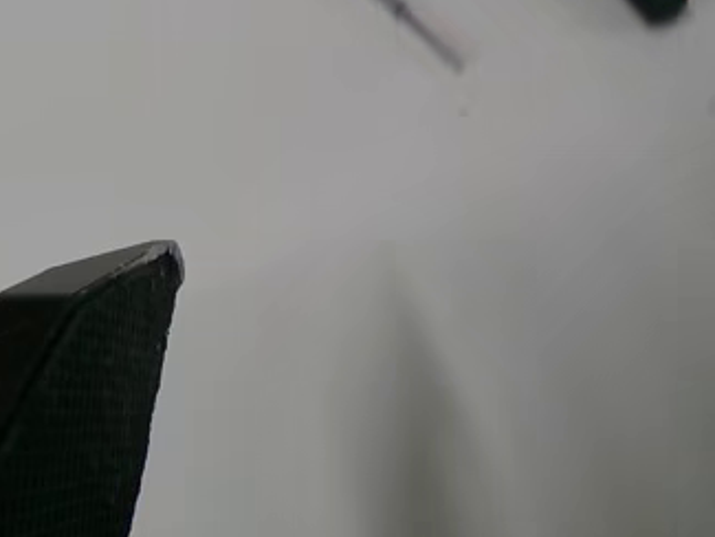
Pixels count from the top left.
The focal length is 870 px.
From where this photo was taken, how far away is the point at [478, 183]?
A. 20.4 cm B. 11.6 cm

A

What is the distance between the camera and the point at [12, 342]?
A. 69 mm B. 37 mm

A

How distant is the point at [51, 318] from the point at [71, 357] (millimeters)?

4 mm.

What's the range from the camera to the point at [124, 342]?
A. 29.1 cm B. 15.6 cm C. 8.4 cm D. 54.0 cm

C

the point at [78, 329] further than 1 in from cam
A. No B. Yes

B

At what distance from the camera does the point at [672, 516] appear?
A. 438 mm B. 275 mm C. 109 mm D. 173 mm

D

